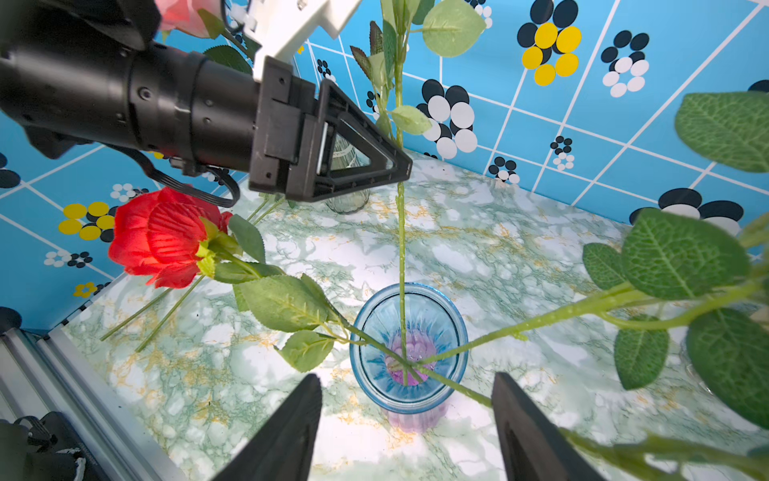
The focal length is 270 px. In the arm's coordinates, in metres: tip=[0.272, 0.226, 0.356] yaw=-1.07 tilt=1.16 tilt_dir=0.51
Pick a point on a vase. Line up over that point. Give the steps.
Vase: at (412, 405)
Where the gripper would land: (404, 451)
Offset right in the picture ≈ 0.007 m
Offset up in the picture ≈ 0.017 m
Picture right, in the arm's axes = (cos(yaw), sin(yaw)) = (cos(-1.07), sin(-1.07)) = (0.480, -0.877)
Picture up, in the arm's axes = (-sin(yaw), cos(yaw)) = (0.877, 0.480)
Move = offset right * picture right + offset up * picture up = 0.007 * (0.480, -0.877) + 0.017 * (0.877, 0.480) = (0.018, 0.002) m
Target = tip + move = (0.272, 0.226) + (0.018, 0.002) = (0.290, 0.228) m
Distance to move = sqrt(0.018^2 + 0.002^2) = 0.018 m
Lined up before the move (within 0.02 m)? 0.018 < 0.02, so yes
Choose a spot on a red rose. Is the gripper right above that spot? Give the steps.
Red rose: at (161, 234)
Where the gripper would land: (404, 451)
Offset right in the picture ≈ -0.174 m
Offset up in the picture ≈ 0.100 m
Picture right, in the arm's axes = (cos(yaw), sin(yaw)) = (cos(-1.07), sin(-1.07)) = (0.480, -0.877)
Picture up, in the arm's axes = (-sin(yaw), cos(yaw)) = (0.877, 0.480)
Move = offset right * picture right + offset up * picture up = -0.174 * (0.480, -0.877) + 0.100 * (0.877, 0.480) = (0.004, 0.201) m
Target = tip + move = (0.272, 0.226) + (0.004, 0.201) = (0.276, 0.427) m
Distance to move = sqrt(0.004^2 + 0.201^2) = 0.201 m
Lined up (within 0.02 m)? 0.201 >= 0.02, so no
